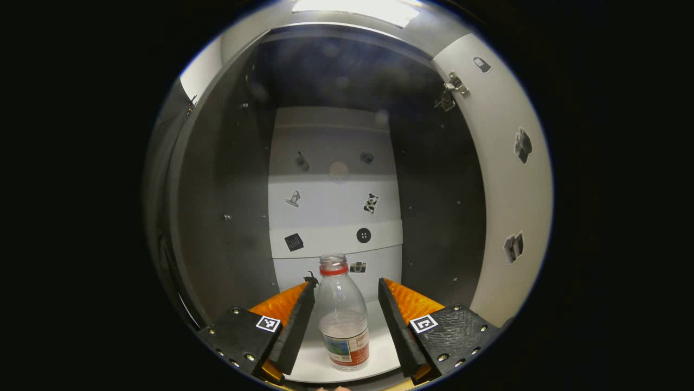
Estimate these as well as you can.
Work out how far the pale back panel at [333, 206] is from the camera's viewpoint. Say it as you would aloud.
Forty-three centimetres.
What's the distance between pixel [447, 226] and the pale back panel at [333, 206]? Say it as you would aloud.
Twenty-seven centimetres.
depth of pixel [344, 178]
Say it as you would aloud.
Forty-four centimetres.
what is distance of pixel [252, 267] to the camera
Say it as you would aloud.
Twenty-two centimetres.
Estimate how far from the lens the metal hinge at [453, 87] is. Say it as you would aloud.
Twenty centimetres.
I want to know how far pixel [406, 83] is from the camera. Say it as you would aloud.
Thirty centimetres.
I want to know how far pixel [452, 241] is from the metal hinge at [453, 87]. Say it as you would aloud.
Thirty-three centimetres.
